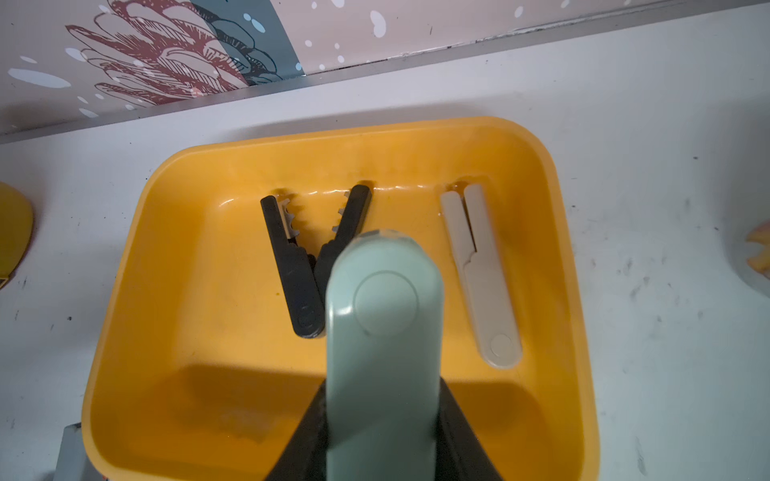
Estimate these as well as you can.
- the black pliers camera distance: 24.4 centimeters
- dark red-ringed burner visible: No
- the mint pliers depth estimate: 7.2 centimeters
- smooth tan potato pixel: Smooth tan potato not visible
